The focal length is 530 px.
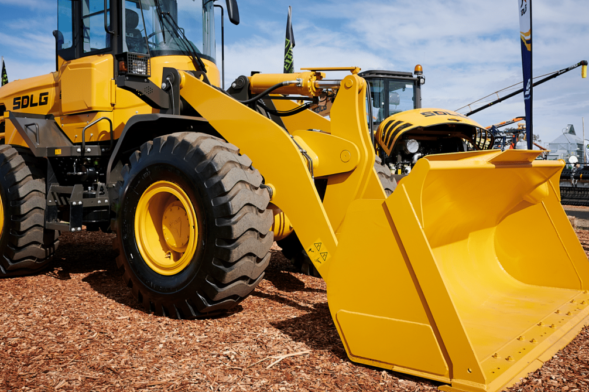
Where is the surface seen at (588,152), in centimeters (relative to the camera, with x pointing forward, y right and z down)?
(3610, 2007, -302)

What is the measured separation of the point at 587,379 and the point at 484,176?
1.47m

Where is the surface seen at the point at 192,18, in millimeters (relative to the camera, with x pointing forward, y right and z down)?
(5546, -1083, -1890)

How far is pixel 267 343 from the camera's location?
349 cm

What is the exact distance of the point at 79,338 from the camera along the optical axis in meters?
3.68

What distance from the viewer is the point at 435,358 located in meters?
2.80

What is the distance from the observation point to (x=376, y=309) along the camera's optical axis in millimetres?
3016

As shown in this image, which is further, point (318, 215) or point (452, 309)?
point (318, 215)

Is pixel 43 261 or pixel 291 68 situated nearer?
pixel 43 261

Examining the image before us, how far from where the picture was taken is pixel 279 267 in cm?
609

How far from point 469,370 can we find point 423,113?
6730mm

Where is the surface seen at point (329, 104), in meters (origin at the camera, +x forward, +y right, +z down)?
(5.43, 0.36, -0.95)

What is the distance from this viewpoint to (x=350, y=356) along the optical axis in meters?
3.14

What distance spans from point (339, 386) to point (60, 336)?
2.07 m

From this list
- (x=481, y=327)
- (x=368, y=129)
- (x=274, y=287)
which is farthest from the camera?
(x=274, y=287)

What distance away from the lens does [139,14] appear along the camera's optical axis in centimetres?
520

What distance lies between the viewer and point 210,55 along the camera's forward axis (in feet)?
19.0

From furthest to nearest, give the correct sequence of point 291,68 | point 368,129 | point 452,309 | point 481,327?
point 291,68 > point 368,129 > point 481,327 > point 452,309

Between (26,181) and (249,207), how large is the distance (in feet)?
9.73

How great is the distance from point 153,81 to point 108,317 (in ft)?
7.51

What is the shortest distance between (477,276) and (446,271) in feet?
1.40

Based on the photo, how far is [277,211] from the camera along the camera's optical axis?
4.35 m

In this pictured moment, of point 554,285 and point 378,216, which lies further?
point 554,285
